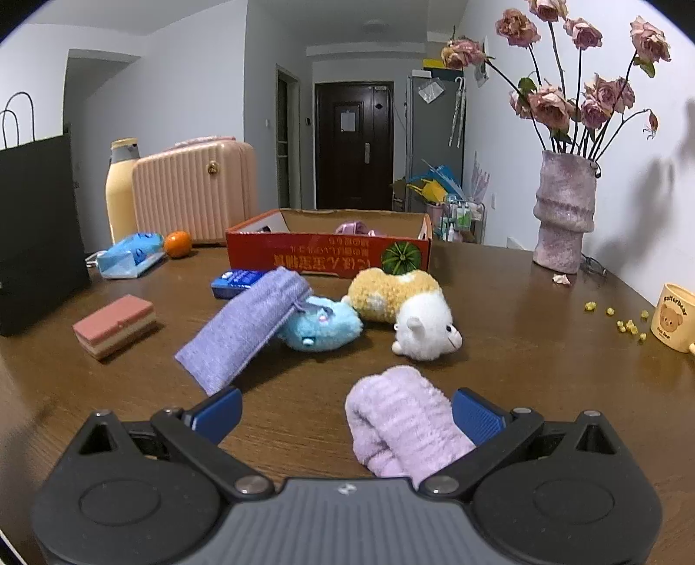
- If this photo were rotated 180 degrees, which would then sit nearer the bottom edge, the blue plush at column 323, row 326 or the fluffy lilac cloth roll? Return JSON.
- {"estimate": "the blue plush"}
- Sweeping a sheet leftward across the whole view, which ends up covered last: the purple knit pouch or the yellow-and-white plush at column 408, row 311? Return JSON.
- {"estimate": "the purple knit pouch"}
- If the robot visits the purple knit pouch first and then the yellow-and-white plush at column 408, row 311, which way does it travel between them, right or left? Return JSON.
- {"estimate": "right"}
